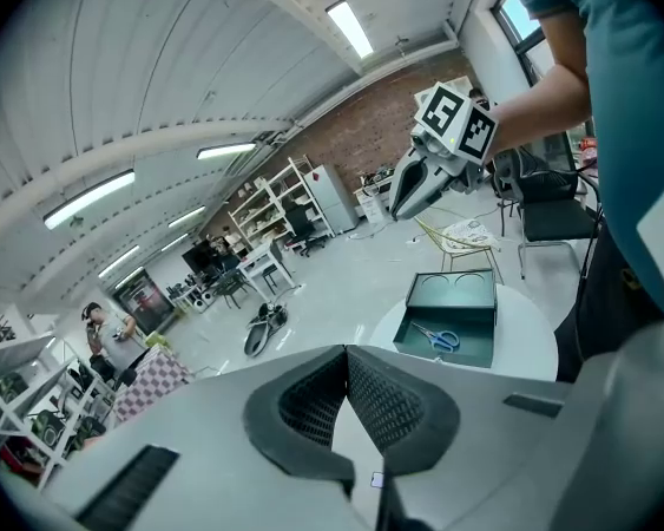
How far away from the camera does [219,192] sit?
867.8cm

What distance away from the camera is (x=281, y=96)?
3.86m

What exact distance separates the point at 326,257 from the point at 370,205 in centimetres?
236.6

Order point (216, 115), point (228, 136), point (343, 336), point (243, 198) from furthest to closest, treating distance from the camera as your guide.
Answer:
point (243, 198) → point (228, 136) → point (216, 115) → point (343, 336)

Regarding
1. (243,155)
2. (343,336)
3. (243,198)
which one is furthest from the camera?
(243,198)

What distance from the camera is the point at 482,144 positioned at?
22.1 cm

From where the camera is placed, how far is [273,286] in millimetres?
5716

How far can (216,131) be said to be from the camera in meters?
3.45

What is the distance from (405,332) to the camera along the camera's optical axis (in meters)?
0.82

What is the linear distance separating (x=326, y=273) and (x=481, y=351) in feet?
13.88

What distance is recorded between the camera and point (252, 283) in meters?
4.49

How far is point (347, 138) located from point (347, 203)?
7.918ft

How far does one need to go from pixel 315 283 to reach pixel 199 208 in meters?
7.75

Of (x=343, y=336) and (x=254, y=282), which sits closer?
(x=343, y=336)

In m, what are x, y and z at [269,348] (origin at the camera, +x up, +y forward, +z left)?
(-1.566, 3.126, 1.182)

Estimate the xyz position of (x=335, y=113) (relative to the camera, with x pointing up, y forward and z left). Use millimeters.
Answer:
(5378, 5113, -53)

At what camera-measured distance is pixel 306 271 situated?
540.3cm

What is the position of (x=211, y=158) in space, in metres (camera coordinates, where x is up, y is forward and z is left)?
(3.790, 5.183, 4.413)

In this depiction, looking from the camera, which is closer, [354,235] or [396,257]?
[396,257]

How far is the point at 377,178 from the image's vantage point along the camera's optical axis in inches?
203.79

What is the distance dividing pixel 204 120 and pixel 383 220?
19.822 ft

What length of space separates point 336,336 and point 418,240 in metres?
2.76

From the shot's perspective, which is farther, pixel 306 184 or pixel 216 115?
pixel 306 184
